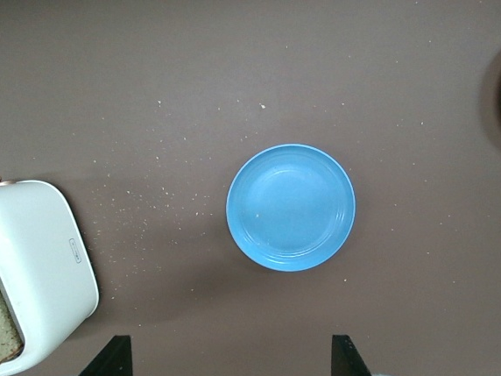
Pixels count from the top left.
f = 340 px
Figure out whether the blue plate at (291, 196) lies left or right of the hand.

right

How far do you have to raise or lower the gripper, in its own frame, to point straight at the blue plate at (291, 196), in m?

0.057 metres up

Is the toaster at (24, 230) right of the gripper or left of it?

left

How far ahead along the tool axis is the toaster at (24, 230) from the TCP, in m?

0.239 metres

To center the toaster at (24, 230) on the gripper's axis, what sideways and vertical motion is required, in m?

0.263 metres left, 0.022 metres up

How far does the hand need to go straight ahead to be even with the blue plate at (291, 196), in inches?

14.7 inches

